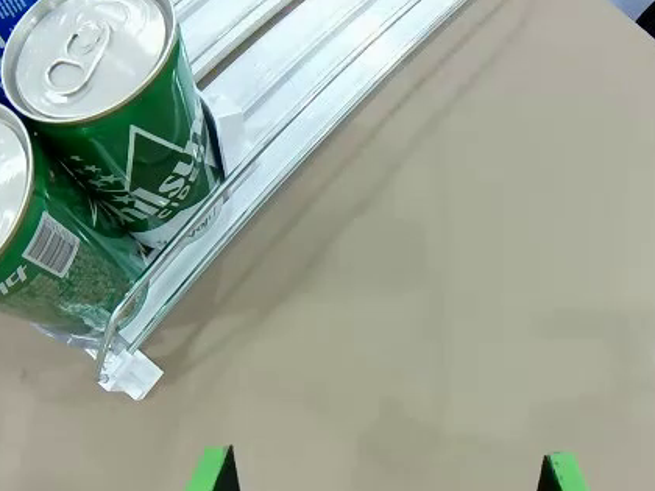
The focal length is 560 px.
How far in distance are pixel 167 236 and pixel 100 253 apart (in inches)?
2.14

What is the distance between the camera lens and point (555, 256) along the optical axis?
280 millimetres

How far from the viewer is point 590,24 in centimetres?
32.3

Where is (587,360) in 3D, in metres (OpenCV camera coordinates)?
(0.135, 0.059, 0.266)

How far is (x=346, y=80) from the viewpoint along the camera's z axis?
29.2cm

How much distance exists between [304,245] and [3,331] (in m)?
0.16

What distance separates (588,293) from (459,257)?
2.96 inches

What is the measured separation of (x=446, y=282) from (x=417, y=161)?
65mm

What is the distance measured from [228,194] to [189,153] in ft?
0.26

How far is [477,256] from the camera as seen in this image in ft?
0.91

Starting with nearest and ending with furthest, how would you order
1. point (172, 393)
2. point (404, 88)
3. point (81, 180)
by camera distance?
point (81, 180)
point (172, 393)
point (404, 88)

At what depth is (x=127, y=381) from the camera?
24.2 centimetres

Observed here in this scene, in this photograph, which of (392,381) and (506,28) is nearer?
(392,381)

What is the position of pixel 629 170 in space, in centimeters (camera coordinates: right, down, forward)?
(17.7, -4.8, 29.7)

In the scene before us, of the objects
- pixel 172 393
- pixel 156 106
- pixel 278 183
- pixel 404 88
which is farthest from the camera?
pixel 404 88

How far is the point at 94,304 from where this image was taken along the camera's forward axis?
0.666ft

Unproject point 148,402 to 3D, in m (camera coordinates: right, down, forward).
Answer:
(-0.086, 0.072, 0.249)

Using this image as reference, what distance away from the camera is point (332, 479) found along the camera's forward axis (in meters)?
0.25

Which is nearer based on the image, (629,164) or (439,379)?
(439,379)

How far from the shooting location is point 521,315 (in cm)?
27.0

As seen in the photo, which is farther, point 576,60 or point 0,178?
point 576,60

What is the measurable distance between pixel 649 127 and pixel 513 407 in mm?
198

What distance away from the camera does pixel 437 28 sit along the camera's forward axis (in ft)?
1.01
